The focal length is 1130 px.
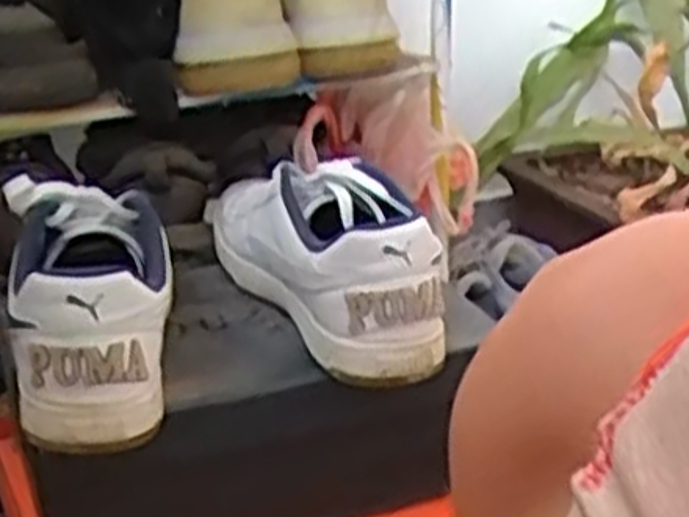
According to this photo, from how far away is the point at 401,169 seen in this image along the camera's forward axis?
997 millimetres

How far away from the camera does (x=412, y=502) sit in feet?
2.540

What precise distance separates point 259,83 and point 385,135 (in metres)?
0.148

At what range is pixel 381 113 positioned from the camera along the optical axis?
97.2 cm

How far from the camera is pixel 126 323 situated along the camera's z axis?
611 mm

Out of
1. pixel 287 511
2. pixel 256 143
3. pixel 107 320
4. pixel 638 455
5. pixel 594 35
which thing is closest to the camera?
pixel 638 455

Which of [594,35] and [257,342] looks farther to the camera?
[594,35]

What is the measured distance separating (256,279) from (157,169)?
0.143 meters

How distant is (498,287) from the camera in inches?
47.21

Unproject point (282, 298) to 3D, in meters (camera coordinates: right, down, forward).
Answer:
(-0.044, 0.029, 0.808)

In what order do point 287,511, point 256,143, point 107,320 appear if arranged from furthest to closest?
point 256,143, point 287,511, point 107,320

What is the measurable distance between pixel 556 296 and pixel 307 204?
1.456 feet

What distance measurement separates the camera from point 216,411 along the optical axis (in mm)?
690

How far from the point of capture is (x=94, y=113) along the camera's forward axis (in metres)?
0.871

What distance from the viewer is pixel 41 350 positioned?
604 millimetres

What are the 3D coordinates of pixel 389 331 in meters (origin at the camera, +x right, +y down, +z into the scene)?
(0.027, 0.044, 0.679)

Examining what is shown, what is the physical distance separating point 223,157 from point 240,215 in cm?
13.0

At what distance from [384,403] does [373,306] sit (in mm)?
93

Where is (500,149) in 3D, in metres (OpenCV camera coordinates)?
(0.183, -0.128, 1.325)

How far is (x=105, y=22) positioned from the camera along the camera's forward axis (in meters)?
0.834

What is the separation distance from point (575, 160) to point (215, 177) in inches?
22.82

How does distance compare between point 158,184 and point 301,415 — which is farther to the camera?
point 158,184

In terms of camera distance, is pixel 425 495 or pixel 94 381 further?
pixel 425 495
